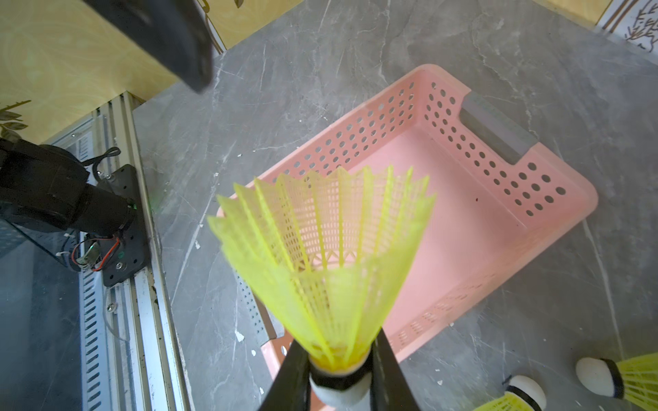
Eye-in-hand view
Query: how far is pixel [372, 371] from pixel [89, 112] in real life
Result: Around 0.756m
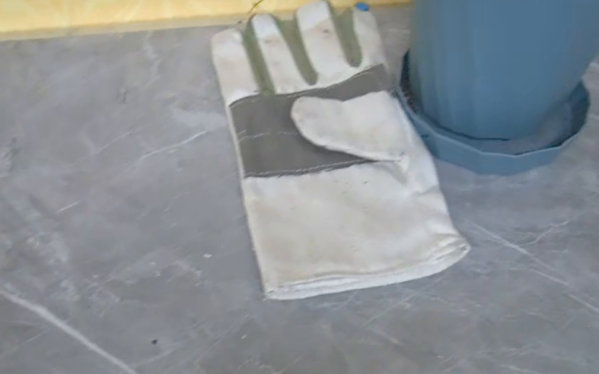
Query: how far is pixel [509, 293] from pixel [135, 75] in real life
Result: Around 0.317m
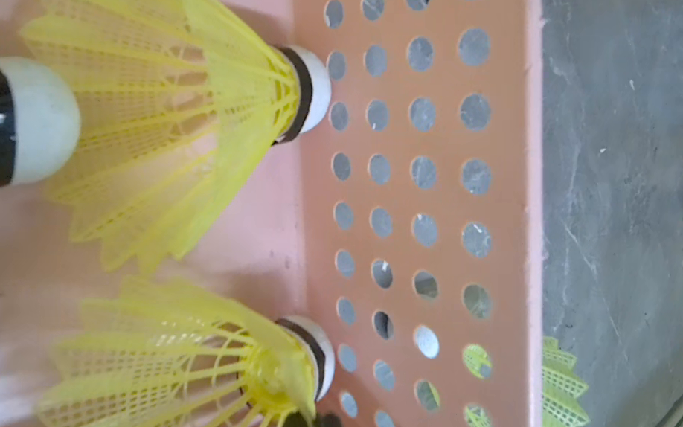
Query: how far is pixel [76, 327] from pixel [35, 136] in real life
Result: Around 0.055m
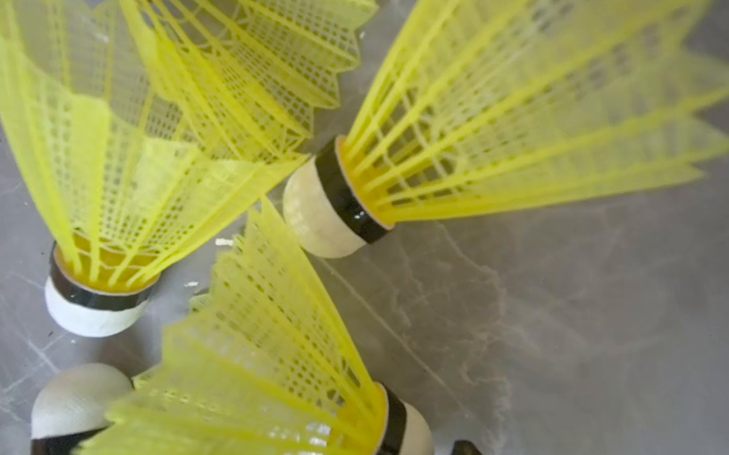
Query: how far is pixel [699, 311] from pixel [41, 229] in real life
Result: Around 0.206m
